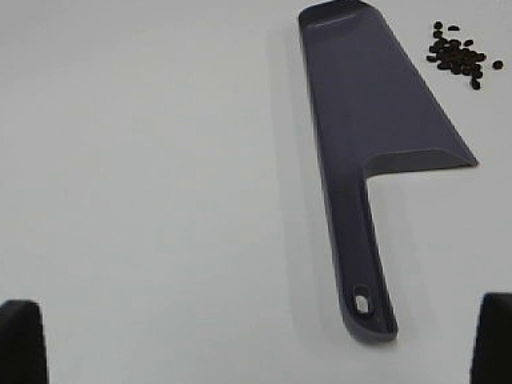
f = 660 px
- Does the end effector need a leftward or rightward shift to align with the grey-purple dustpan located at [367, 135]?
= right
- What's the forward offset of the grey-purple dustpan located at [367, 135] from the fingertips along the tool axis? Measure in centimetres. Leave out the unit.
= 37.8
